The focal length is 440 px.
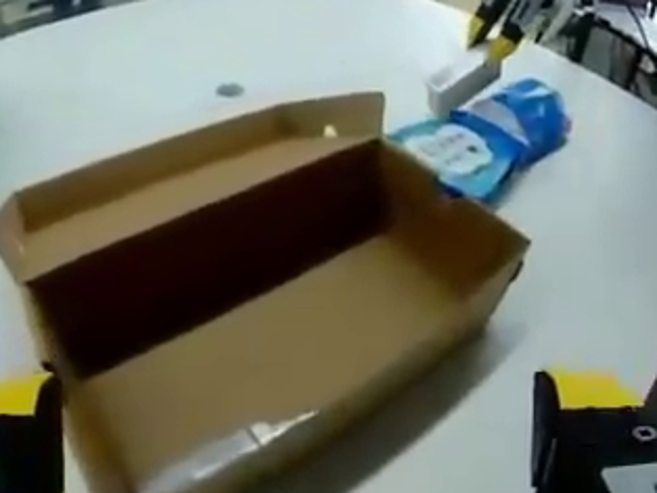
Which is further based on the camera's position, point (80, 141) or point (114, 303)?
point (80, 141)

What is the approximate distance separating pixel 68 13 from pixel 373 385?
2.928 m

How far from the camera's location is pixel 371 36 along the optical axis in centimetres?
75.7

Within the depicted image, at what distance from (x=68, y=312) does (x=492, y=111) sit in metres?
0.490

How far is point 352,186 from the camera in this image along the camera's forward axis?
1.190ft

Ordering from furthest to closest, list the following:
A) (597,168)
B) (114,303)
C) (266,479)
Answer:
(597,168) → (114,303) → (266,479)

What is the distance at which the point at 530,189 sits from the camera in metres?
0.468

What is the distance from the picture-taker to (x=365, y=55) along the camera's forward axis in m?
0.690

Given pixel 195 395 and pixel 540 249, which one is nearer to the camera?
pixel 195 395

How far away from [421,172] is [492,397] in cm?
17.9

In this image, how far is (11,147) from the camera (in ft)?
1.473

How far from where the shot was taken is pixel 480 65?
1.620 feet

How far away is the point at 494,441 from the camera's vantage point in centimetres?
27.1

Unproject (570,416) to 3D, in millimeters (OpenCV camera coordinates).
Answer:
(57, 42, 89)

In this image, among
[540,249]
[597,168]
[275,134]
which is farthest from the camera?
[597,168]

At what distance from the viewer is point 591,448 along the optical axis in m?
0.076

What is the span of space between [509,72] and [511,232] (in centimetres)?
55.0

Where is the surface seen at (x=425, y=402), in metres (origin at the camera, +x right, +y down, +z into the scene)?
(0.068, 0.110, 0.292)

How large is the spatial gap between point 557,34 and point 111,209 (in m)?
2.491

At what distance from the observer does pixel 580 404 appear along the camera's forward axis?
0.303 feet

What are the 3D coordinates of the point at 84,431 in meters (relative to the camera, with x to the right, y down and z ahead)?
(-0.122, 0.101, 0.190)

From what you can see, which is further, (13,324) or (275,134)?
(275,134)

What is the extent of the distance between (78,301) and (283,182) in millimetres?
166
